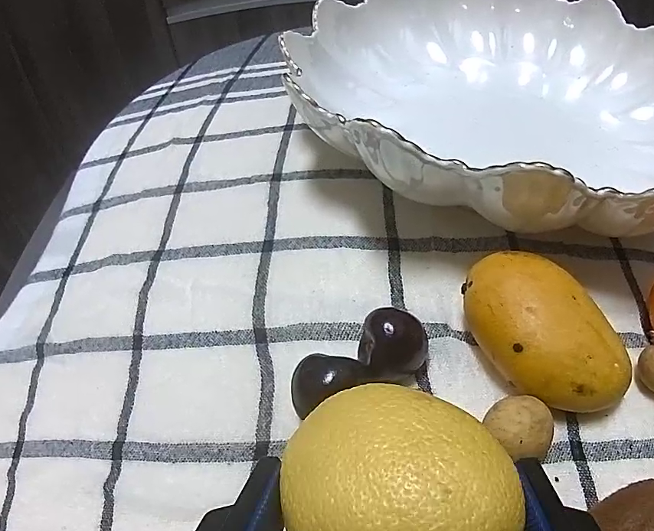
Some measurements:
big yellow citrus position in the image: (403, 504)
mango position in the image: (545, 343)
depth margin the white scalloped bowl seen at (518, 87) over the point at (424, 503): 0.23 m
